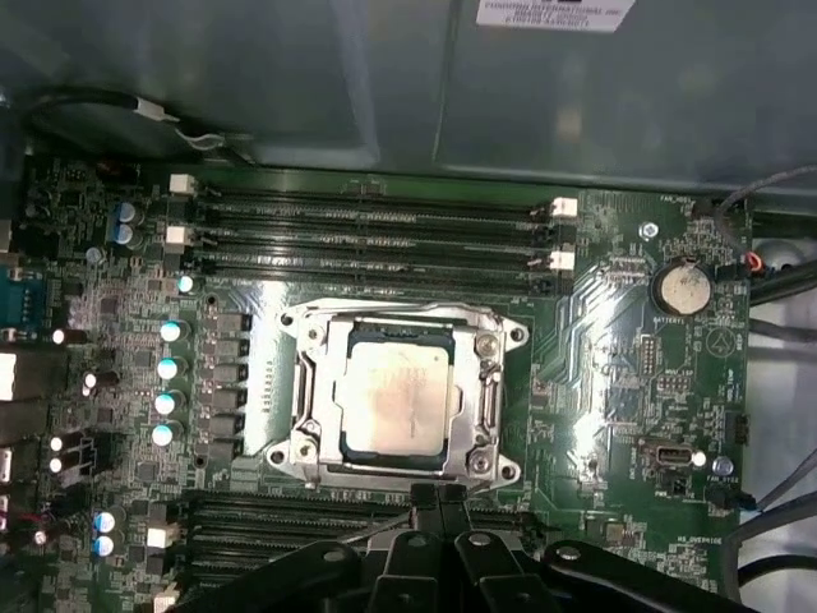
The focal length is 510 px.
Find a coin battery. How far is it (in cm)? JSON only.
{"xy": [681, 285], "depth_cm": 20.2}
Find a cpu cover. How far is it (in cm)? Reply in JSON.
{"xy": [396, 325], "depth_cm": 20.6}
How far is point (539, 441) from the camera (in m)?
0.206
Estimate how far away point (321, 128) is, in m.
0.177
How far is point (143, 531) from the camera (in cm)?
20.5
